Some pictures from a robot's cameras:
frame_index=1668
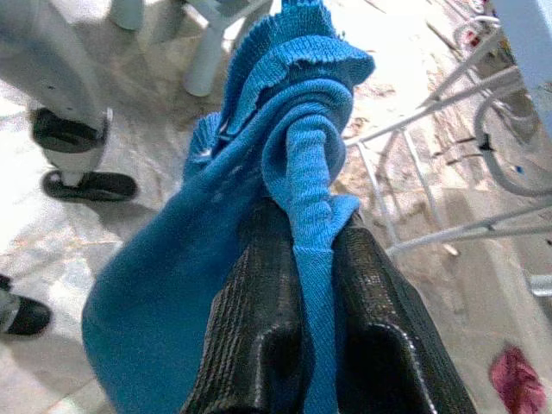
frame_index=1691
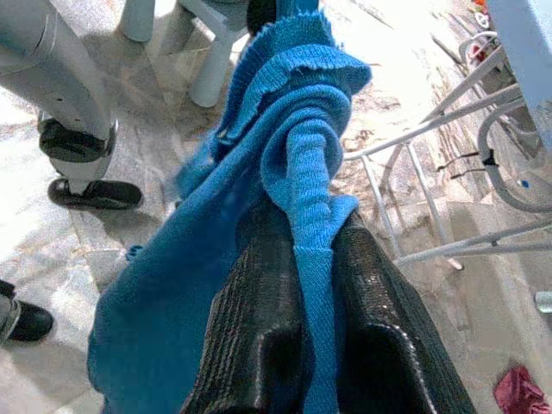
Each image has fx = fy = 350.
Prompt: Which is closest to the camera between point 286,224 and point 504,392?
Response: Point 286,224

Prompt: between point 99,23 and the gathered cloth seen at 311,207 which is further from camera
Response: Point 99,23

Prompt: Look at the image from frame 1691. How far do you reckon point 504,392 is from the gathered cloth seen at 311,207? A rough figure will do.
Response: 1.31 m

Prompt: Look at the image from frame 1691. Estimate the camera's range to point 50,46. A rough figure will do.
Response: 0.30 m

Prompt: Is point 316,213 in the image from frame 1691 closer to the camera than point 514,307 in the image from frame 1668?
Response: Yes

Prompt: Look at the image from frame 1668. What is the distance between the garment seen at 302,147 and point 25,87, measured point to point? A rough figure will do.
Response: 0.40 m

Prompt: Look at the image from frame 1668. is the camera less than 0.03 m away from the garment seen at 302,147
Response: No

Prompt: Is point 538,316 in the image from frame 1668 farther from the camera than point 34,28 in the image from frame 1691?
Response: Yes

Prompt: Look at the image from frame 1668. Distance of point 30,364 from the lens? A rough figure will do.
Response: 0.66 m

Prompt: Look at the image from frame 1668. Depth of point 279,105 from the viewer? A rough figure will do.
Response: 0.08 m

